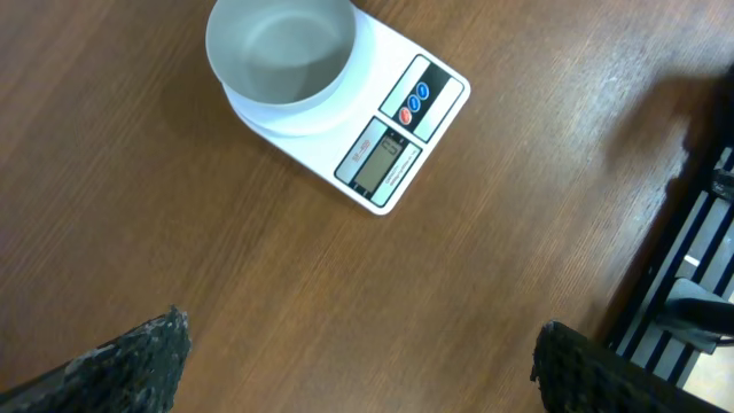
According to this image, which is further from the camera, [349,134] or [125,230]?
[125,230]

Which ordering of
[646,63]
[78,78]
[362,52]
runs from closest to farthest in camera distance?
[362,52] → [646,63] → [78,78]

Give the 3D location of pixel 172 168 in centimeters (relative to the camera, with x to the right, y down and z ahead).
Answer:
(-19.6, -3.9, 37.2)

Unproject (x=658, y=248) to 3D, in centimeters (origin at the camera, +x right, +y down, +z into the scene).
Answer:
(26.5, 3.8, 33.6)

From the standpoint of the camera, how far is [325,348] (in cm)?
34.5

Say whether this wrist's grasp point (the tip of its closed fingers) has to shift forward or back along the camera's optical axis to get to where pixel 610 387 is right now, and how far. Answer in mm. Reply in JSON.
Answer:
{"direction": "back", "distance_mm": 25}

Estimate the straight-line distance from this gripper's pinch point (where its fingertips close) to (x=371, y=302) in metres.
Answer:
0.258

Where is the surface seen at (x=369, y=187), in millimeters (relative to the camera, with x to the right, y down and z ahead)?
(2, -18, 342)

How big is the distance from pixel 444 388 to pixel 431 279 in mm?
98

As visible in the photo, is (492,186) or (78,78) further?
(78,78)

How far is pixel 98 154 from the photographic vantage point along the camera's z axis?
1.242 ft

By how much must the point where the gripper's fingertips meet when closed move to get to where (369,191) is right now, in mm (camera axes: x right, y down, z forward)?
(3, -49, 247)

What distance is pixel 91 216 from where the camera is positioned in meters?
0.371

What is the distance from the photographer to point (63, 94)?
0.388 metres

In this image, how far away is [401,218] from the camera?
13.98 inches

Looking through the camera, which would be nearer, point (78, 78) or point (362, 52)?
point (362, 52)

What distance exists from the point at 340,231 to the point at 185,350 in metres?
0.262

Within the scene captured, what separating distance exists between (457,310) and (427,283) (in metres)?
0.036

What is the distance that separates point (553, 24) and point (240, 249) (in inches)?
15.02

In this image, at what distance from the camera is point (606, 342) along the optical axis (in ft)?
1.087

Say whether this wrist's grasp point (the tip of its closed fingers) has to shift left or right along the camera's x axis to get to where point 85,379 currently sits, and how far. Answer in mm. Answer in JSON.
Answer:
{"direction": "left", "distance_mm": 47}

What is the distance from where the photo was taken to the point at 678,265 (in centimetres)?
32.3

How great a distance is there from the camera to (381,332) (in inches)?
13.55

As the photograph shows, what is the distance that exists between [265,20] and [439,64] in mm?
165

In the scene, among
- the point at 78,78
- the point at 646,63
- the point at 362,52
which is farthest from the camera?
the point at 78,78

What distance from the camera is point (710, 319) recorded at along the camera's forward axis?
0.282m

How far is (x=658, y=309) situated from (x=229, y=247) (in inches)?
15.31
